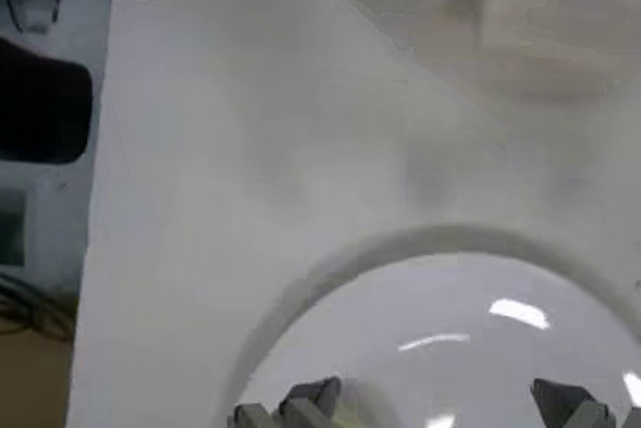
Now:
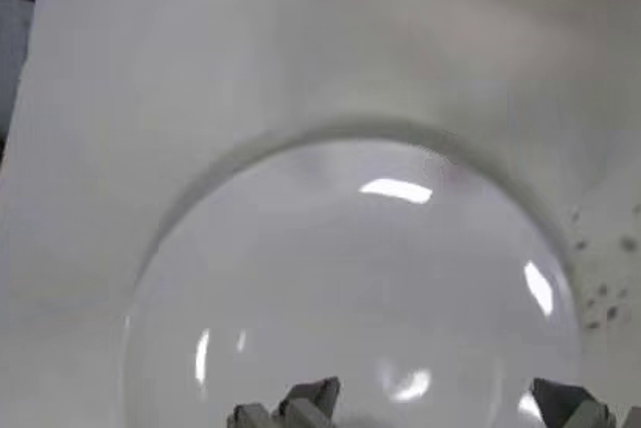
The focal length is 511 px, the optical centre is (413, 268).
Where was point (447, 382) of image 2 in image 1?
out of view
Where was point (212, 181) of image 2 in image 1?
[279, 322]
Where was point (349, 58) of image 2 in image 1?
[388, 178]
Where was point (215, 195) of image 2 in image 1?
[287, 338]
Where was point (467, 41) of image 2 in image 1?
[496, 139]
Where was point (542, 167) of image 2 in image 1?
[593, 243]
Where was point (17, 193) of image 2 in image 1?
[96, 371]
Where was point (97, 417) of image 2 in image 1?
out of view
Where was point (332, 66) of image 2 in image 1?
[374, 189]
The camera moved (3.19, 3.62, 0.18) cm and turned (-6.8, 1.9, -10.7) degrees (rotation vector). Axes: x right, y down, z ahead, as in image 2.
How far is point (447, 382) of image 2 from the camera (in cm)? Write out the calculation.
Match in image 1: out of view, so can't triangulate
Depth ≈ 38.2 cm
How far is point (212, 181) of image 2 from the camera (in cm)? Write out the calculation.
Match in image 1: (279, 322)
Lens distortion: small
Corrected for the turn = (279, 322) rotated by (6.8, -1.9, 10.7) degrees = (259, 234)
Parallax in y = 234 − 181 = 53 px
Pixels from centre = 234 − 268 = -34 px
Depth = (focal length × move down − pixels from centre × move ahead) / parallax = (511 × 3.62 − (-34) × 0.18) / 53 = (1849.82 − (-6.12)) / 53 = 1855.94 / 53 = 35.0 cm
